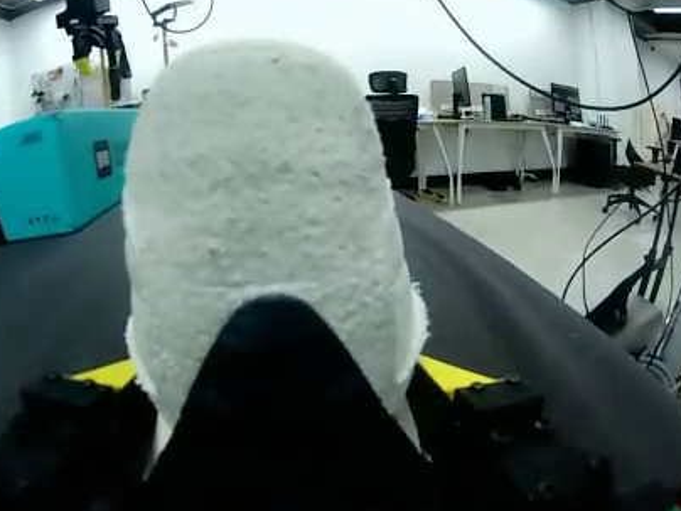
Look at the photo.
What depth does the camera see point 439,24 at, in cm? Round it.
I'd say 295 centimeters.

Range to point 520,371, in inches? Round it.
Close to 5 inches.

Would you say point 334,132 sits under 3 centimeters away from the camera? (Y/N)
N.

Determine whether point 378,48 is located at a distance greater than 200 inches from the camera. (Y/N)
N.

